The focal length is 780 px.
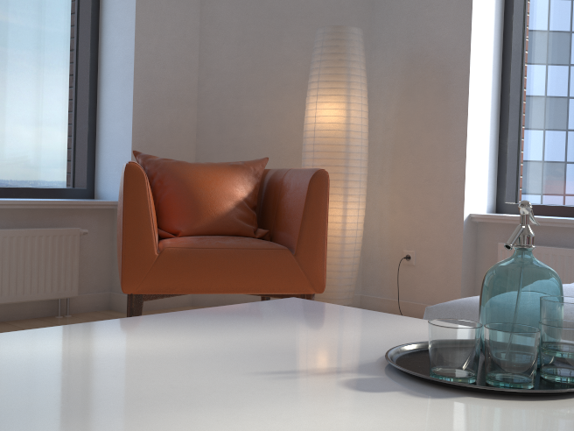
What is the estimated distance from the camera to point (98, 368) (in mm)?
1130

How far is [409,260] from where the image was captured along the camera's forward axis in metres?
4.32

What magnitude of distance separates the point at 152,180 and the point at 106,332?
2.26m

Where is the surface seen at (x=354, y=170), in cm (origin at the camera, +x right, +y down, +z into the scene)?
(35, -23, 401)

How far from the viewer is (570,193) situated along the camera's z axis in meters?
4.18

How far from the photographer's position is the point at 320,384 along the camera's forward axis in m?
1.09

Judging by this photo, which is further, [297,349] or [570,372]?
[297,349]

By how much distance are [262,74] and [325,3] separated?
0.55 metres

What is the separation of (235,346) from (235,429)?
1.45 feet

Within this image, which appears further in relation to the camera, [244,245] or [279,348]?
[244,245]

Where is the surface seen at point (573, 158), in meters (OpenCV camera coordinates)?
(1.53, -0.30, 4.16)

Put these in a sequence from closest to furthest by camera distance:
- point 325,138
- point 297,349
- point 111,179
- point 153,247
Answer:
point 297,349, point 153,247, point 325,138, point 111,179

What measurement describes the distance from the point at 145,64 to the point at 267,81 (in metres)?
0.72

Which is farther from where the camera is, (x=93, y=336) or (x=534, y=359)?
(x=93, y=336)

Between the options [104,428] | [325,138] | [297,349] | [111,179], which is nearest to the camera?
[104,428]

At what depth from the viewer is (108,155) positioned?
4.28 meters

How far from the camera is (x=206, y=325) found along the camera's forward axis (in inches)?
59.0

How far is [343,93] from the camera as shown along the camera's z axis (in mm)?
3976

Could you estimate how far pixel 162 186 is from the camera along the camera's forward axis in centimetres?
356

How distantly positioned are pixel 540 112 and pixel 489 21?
58 cm

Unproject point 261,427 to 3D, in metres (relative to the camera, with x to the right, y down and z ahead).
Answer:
(-0.03, 0.24, 0.89)

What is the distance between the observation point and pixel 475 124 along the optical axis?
13.5 feet

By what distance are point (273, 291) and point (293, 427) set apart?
239cm
